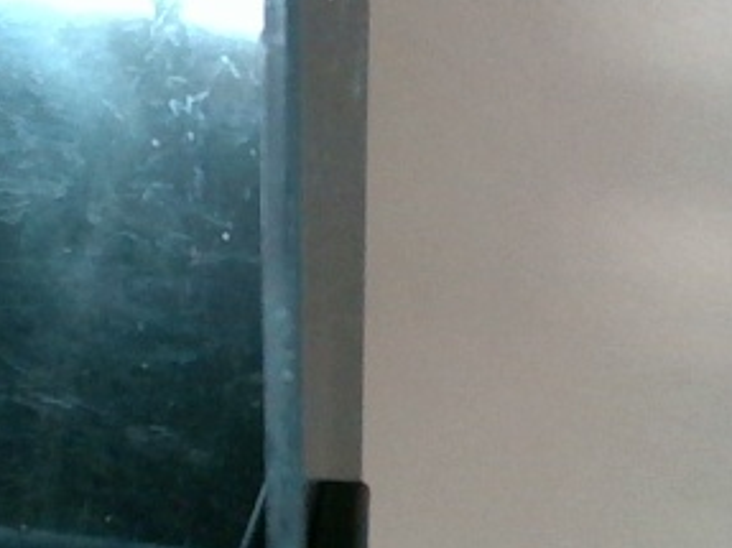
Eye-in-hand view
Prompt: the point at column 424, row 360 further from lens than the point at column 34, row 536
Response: yes

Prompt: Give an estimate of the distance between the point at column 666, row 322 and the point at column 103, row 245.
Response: 14.4 centimeters

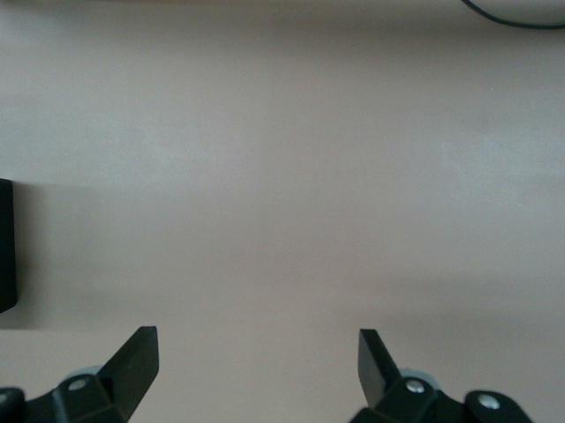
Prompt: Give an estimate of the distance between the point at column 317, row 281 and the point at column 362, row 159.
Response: 21.5 centimeters

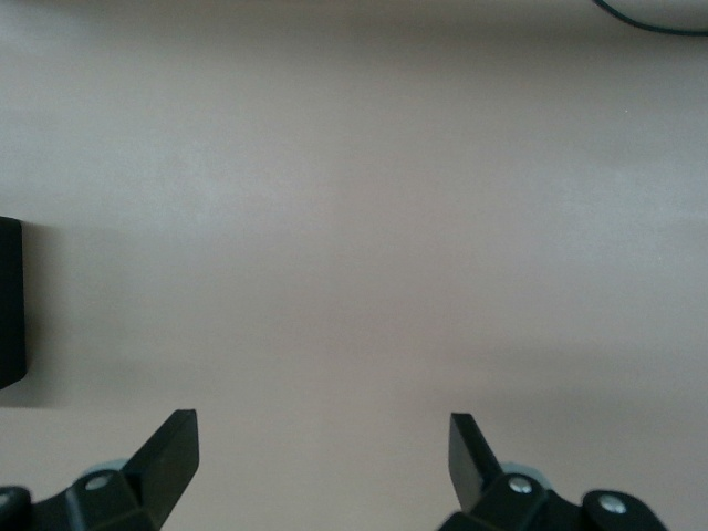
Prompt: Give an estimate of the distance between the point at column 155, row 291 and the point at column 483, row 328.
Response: 44.2 centimeters

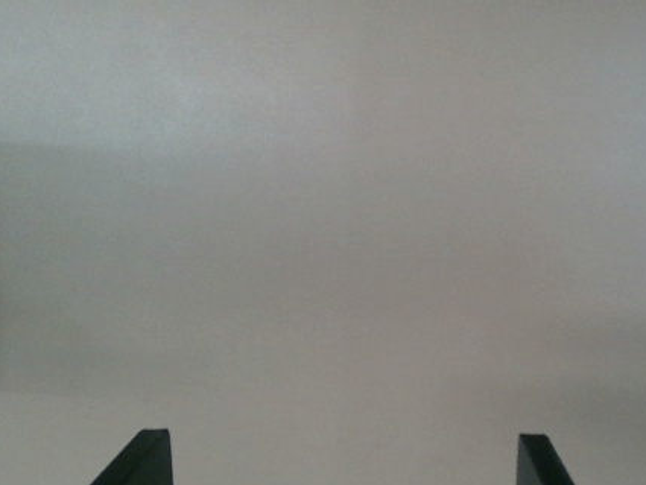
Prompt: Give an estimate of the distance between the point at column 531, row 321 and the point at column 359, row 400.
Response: 18.7 centimeters

